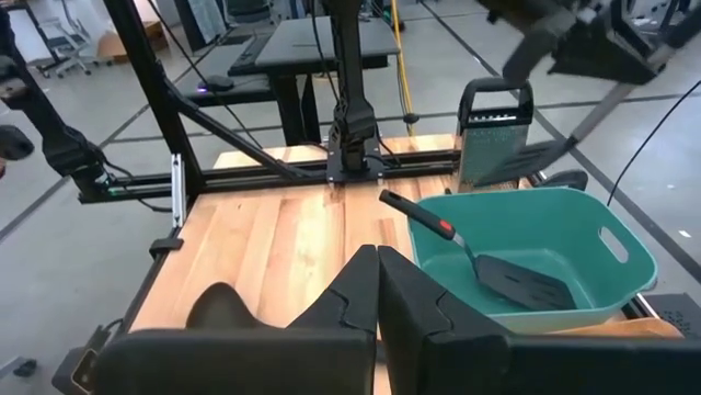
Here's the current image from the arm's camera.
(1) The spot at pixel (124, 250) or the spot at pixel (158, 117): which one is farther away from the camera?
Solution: The spot at pixel (124, 250).
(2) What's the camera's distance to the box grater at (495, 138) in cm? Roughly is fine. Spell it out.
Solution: Sixty centimetres.
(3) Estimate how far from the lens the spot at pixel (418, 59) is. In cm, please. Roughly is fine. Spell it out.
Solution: Four hundred twenty-five centimetres.
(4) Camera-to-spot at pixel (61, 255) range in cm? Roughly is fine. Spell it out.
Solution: Two hundred one centimetres.
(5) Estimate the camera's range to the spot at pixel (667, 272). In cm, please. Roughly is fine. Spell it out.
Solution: One hundred fifty-five centimetres.
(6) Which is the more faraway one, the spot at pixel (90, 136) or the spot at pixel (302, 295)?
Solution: The spot at pixel (90, 136).
